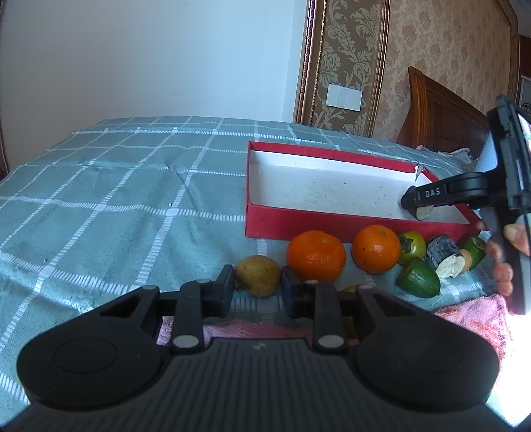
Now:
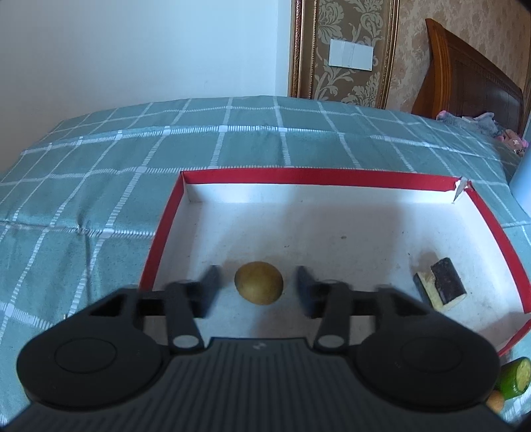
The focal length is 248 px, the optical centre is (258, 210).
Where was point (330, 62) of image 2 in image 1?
[327, 103]
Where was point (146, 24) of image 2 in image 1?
[185, 53]
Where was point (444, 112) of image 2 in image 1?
[420, 146]
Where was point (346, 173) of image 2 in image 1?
[343, 153]
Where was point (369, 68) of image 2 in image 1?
[358, 109]
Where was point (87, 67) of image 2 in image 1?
[128, 80]
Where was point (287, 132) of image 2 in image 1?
[301, 141]
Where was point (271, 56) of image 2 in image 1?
[281, 95]
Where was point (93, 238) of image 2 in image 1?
[182, 173]
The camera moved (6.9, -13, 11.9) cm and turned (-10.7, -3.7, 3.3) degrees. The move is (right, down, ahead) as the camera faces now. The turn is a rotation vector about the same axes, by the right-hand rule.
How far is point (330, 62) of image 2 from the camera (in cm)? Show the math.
Same point in image 1: (327, 103)
Lens distortion: too large to triangulate
Depth by eye: about 63.7 cm
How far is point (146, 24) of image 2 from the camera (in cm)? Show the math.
Same point in image 1: (185, 53)
Lens distortion: too large to triangulate
Depth by eye: about 49.7 cm
